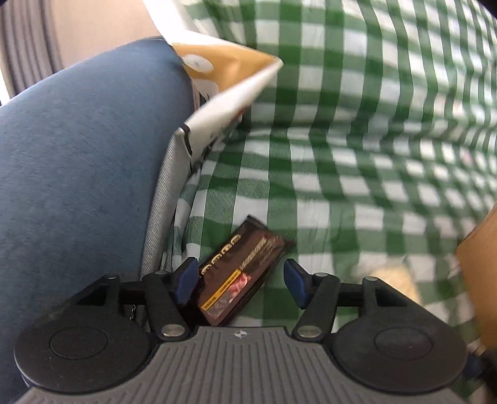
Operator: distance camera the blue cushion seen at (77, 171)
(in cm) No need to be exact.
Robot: The camera is 9 centimeters from the blue cushion seen at (77, 171).
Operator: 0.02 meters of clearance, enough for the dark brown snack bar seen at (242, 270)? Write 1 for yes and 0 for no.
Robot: 0
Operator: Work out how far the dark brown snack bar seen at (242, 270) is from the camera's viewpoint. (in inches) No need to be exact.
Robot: The camera is 7 inches from the dark brown snack bar seen at (242, 270).
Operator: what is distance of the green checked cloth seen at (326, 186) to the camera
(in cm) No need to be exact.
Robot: Somewhere near 26 centimeters.
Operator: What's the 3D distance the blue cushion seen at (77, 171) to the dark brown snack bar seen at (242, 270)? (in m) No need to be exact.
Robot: Around 0.13 meters, point to point.
